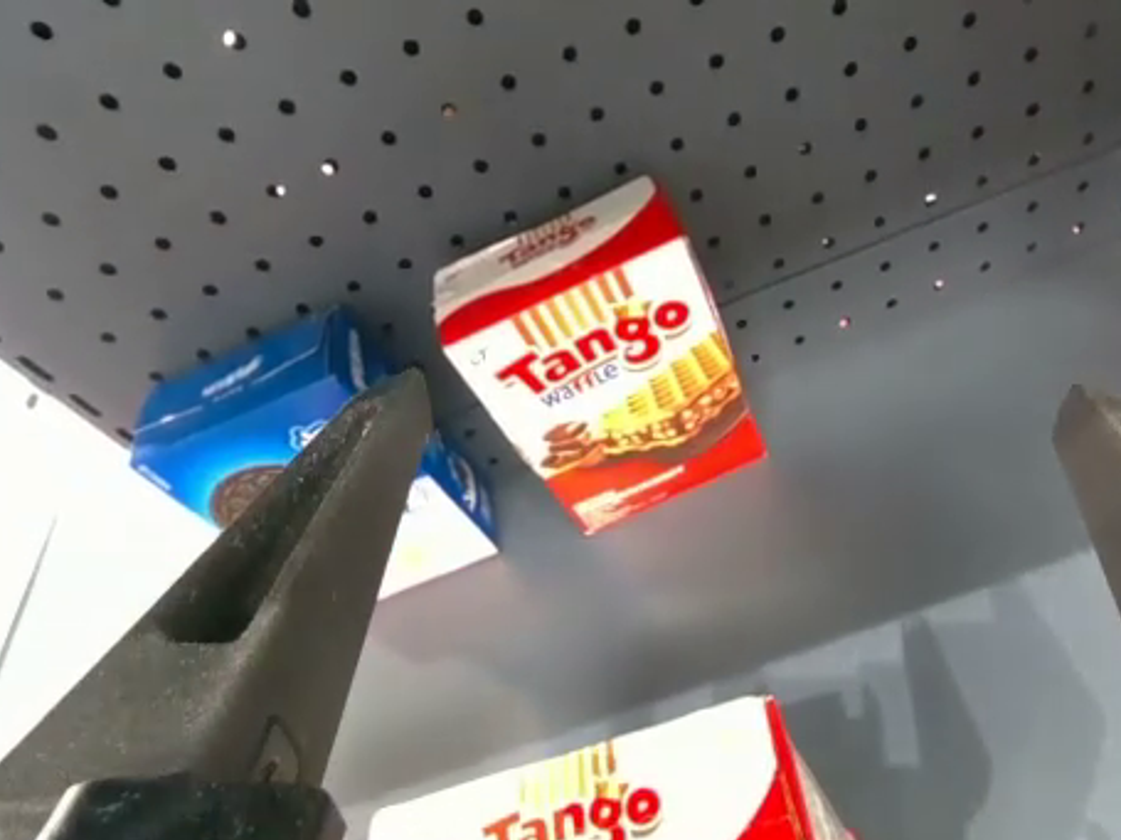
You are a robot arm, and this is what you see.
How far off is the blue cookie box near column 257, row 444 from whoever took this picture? About 33.2 cm
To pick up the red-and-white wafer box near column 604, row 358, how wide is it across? About 10.3 cm
